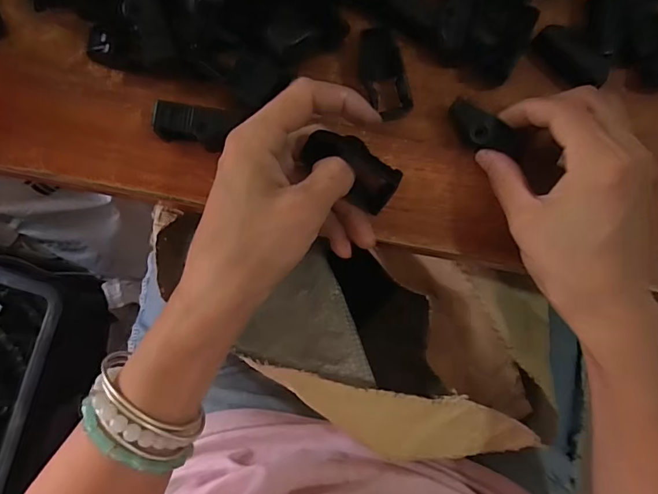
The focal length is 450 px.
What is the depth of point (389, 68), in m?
0.254
